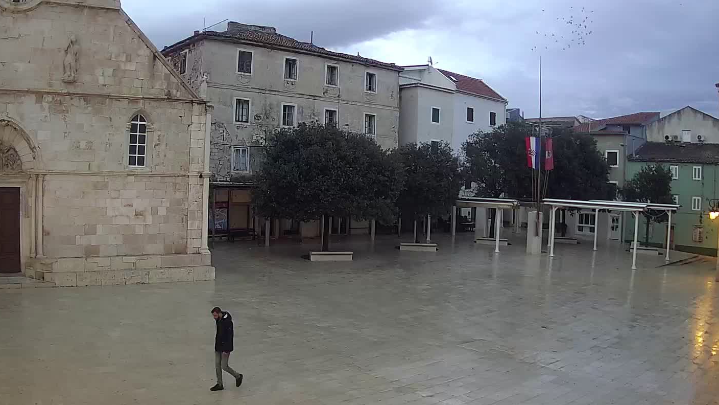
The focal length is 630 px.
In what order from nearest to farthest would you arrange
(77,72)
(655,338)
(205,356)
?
(205,356) < (655,338) < (77,72)

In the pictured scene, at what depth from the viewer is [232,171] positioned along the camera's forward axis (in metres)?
34.7

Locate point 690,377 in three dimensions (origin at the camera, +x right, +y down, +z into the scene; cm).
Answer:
(634, 335, 1191)

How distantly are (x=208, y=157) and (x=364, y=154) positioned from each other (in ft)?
28.1

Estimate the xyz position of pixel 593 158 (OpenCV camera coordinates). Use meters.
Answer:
(15.61, -2.91, 41.79)

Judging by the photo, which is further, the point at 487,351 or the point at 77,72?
the point at 77,72

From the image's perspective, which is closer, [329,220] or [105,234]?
[105,234]

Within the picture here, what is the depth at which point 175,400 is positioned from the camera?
990cm

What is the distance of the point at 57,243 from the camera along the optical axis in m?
19.8

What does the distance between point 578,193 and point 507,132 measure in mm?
6192

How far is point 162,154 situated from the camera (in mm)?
21329

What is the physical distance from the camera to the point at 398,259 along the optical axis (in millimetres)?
29152

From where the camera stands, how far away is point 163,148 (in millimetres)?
21330

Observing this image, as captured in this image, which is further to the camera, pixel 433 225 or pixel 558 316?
pixel 433 225

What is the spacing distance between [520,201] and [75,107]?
25.8m

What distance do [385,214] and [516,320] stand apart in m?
12.8

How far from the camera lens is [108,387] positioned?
34.0 ft

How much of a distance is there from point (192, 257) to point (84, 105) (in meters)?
6.00

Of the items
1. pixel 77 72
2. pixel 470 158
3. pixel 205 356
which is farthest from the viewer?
pixel 470 158

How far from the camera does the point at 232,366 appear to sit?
11.9 meters

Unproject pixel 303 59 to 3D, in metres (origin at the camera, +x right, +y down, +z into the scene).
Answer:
(-3.30, -8.49, 37.43)

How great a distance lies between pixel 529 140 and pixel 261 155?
1467 centimetres

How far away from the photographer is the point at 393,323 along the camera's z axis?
1569 cm
